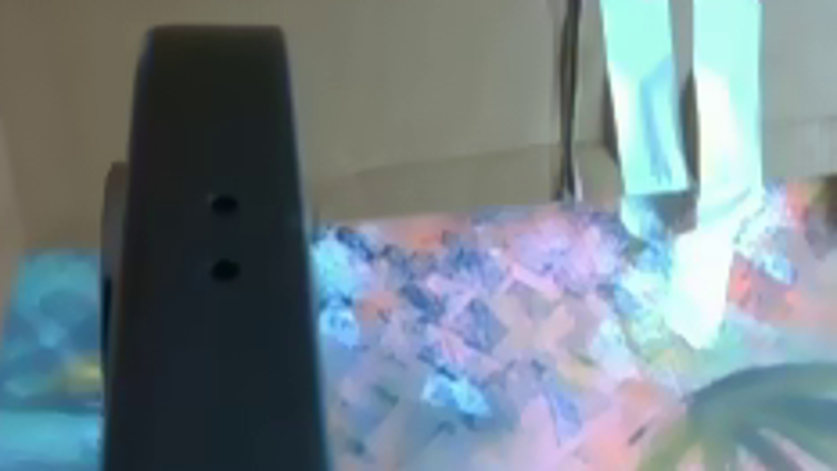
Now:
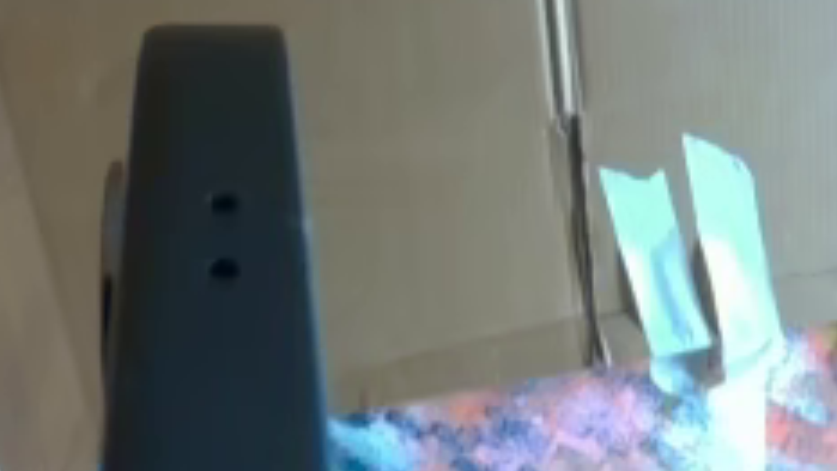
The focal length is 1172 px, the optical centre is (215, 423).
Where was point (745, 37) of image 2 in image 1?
out of view
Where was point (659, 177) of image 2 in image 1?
out of view
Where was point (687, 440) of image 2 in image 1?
[646, 287]
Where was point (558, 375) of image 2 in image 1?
[524, 206]
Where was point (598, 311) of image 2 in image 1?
[575, 140]
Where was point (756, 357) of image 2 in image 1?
[731, 206]
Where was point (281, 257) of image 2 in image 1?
on the gripper
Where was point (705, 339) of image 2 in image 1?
[682, 182]
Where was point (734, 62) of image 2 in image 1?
out of view
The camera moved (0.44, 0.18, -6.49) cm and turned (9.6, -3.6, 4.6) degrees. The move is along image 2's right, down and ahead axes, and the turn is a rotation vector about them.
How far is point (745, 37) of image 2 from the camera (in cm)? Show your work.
Match in image 1: out of view, so can't triangulate
Depth by eye ~ 92.7 cm
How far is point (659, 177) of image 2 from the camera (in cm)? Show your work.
Match in image 1: out of view, so can't triangulate
Depth by eye ~ 97.0 cm
